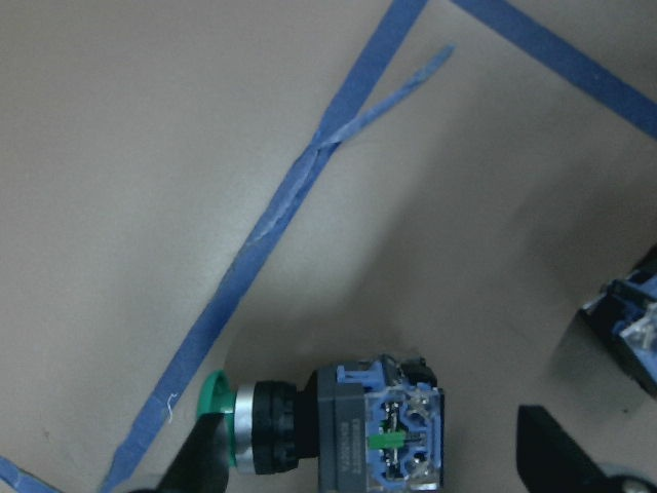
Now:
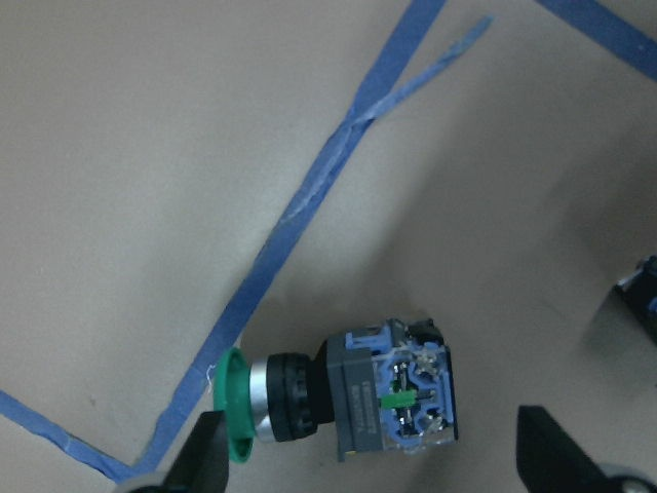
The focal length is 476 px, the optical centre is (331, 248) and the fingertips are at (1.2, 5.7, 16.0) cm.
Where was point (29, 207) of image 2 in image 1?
out of view
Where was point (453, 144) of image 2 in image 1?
[419, 168]
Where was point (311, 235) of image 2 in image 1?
[277, 259]
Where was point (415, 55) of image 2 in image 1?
[380, 81]
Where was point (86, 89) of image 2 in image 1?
[50, 109]
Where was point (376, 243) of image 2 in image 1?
[343, 267]
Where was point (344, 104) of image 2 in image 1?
[310, 127]
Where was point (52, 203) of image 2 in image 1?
[9, 225]
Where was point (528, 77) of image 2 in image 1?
[490, 104]
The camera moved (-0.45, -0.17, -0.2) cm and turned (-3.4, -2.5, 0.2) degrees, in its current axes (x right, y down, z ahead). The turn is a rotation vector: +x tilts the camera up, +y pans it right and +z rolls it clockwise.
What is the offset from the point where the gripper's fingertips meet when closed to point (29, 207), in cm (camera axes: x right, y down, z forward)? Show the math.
Same point in image 1: out of view, so can't triangulate
Depth by eye: about 17.9 cm
Right of the camera = (x - centre x) * depth / focal length = (29 - 331) * 17.9 / 476 = -11.4 cm
Down from the camera = (y - centre y) * depth / focal length = (207 - 248) * 17.9 / 476 = -1.5 cm
From the fingertips = (right, down, depth) - fingertips = (-11.4, -1.5, 17.9) - (1.2, 5.7, 16.0) = (-12.6, -7.2, 1.9) cm
Between the fingers? no
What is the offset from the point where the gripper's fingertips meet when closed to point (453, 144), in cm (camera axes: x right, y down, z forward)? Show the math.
Same point in image 1: (419, 168)
Lens distortion: small, but the parallax is too slight for a reliable depth
Depth by eye: about 16.4 cm
Right of the camera = (x - centre x) * depth / focal length = (453 - 331) * 16.4 / 476 = 4.2 cm
Down from the camera = (y - centre y) * depth / focal length = (144 - 248) * 16.4 / 476 = -3.6 cm
From the fingertips = (right, down, depth) - fingertips = (4.2, -3.6, 16.4) - (1.2, 5.7, 16.0) = (3.0, -9.3, 0.4) cm
Between the fingers? no
